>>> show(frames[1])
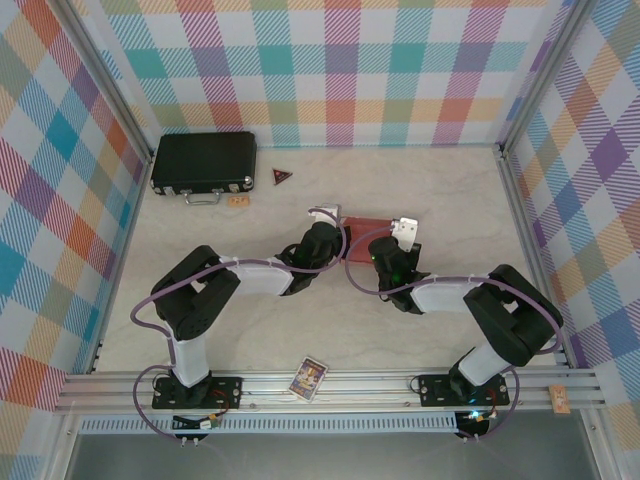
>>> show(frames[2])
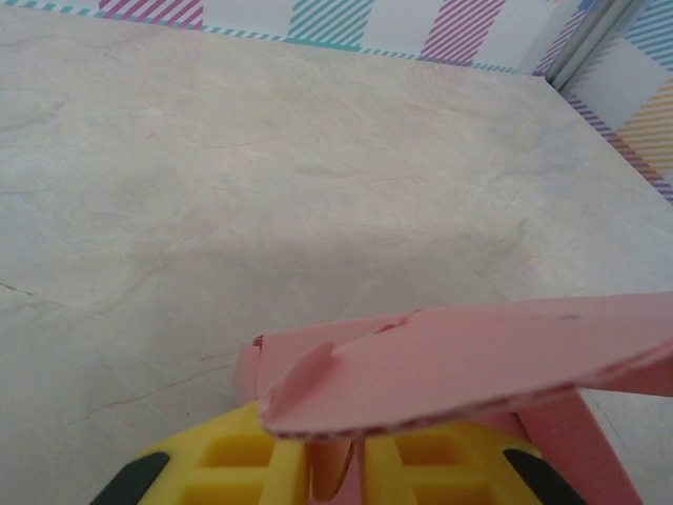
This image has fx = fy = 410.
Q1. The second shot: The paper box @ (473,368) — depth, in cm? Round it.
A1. 6

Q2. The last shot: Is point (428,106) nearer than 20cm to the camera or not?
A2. no

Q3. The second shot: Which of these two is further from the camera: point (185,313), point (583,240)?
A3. point (583,240)

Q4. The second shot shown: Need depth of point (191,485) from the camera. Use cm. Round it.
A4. 6

